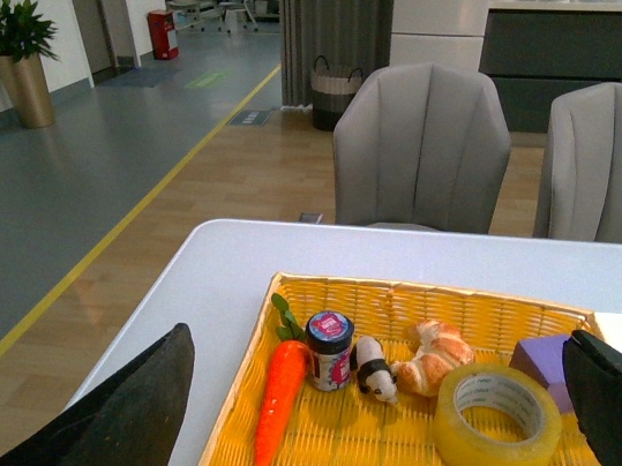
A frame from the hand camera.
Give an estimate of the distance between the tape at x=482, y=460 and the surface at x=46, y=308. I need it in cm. about 182.6 centimetres
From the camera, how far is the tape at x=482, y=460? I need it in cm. about 38.3 centimetres
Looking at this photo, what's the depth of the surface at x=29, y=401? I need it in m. about 1.417 metres
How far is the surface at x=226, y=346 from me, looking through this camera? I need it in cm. about 58.4 centimetres
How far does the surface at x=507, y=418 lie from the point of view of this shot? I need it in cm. about 46.4 centimetres
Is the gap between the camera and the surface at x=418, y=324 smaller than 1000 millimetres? yes
